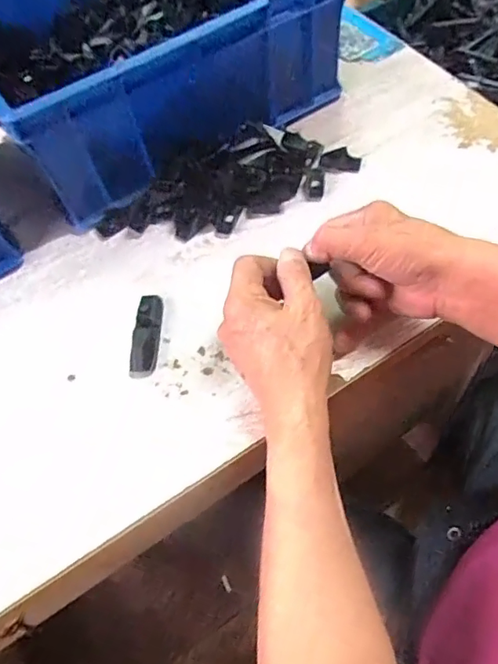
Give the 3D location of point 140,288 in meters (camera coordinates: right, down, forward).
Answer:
(-0.096, -0.037, 0.489)

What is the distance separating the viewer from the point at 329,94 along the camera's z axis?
23.07 inches

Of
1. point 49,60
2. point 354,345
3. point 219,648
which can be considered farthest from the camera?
point 219,648

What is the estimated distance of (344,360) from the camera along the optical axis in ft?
1.35

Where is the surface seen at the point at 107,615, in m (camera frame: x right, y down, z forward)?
(-0.284, 0.579, 1.022)

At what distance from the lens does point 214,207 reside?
1.688 feet

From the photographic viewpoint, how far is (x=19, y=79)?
0.57 metres

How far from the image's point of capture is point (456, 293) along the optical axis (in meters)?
0.35

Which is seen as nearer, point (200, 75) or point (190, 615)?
point (200, 75)

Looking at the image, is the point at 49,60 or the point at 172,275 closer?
the point at 172,275

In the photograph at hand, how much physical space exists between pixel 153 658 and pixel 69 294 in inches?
32.96

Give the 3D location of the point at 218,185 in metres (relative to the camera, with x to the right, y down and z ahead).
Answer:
(-0.026, -0.136, 0.512)

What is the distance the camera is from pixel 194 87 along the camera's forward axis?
49.1 cm

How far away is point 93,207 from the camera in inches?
20.54

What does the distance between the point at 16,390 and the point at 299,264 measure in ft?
0.83

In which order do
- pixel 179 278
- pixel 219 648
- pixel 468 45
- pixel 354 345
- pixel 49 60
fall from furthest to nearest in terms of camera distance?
pixel 219 648
pixel 468 45
pixel 49 60
pixel 179 278
pixel 354 345

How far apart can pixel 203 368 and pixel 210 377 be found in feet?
0.03

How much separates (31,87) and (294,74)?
26.8 cm

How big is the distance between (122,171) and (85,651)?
3.060 ft

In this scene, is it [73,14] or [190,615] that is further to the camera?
[190,615]

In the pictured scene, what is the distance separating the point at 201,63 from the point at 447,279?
0.29 m

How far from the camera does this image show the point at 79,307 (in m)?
0.48

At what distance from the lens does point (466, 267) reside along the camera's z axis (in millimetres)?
344
